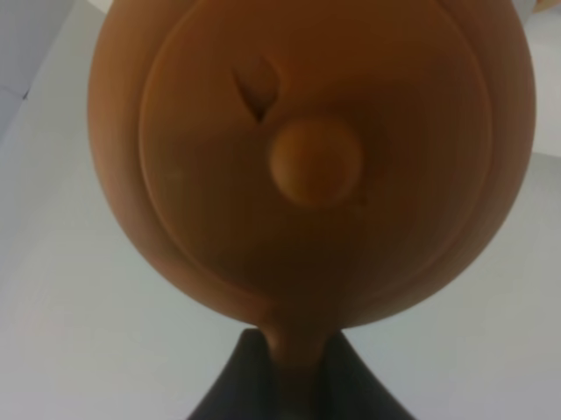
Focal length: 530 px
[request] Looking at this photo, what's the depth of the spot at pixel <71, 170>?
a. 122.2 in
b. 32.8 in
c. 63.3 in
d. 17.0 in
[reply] d. 17.0 in
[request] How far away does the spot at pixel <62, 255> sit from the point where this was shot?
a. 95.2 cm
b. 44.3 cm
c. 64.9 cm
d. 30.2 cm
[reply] b. 44.3 cm
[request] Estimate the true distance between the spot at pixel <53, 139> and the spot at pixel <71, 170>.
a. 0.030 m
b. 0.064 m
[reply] a. 0.030 m
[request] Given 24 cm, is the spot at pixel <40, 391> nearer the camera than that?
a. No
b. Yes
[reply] a. No
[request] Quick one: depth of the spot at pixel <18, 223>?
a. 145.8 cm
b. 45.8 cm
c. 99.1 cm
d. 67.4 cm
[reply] b. 45.8 cm
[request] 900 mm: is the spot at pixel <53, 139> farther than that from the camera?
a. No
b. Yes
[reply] a. No
